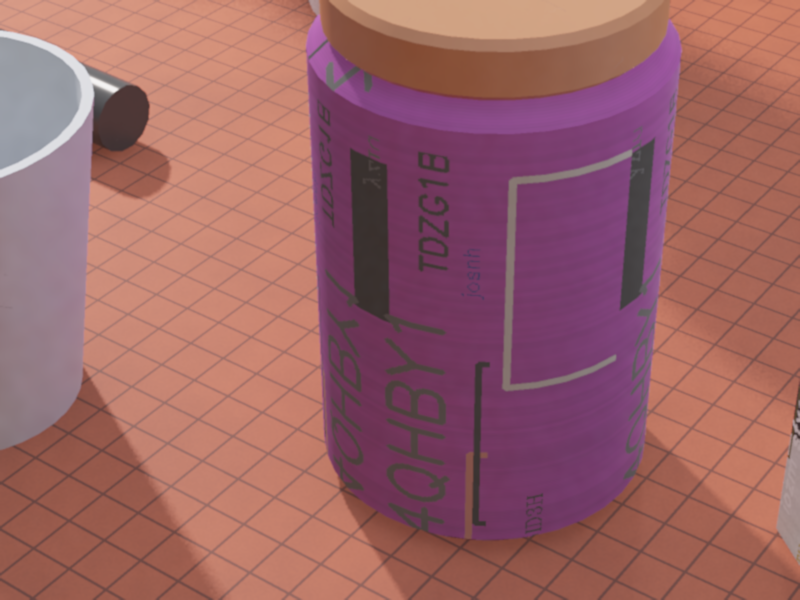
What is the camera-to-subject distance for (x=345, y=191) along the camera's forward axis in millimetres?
405

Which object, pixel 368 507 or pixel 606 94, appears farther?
pixel 368 507

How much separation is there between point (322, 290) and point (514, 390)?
0.057 meters

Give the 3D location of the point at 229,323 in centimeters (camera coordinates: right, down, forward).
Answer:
(-5.2, 0.7, 53.3)

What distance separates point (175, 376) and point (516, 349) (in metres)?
0.139

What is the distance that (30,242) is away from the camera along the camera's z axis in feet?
1.463

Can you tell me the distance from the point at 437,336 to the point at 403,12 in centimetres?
7.8

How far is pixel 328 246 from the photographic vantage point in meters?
0.423

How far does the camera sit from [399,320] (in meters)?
0.413

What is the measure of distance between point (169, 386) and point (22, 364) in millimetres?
52

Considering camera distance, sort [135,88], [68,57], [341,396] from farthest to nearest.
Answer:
[135,88] > [68,57] > [341,396]

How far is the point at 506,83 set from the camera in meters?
0.373

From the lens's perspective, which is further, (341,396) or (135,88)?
(135,88)

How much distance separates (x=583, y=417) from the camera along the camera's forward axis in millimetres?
430

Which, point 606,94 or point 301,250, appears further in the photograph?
point 301,250

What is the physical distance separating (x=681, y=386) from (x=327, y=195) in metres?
0.144

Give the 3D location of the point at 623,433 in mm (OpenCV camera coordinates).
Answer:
(58, 34, 446)

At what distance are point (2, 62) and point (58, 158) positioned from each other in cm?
6.6

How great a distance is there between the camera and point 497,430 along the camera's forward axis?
424mm

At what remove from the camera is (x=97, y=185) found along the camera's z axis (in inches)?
23.61

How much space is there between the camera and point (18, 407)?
479mm

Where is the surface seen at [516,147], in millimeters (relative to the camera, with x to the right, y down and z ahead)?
(25, -33, 378)

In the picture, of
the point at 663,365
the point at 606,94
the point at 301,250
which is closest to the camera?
the point at 606,94
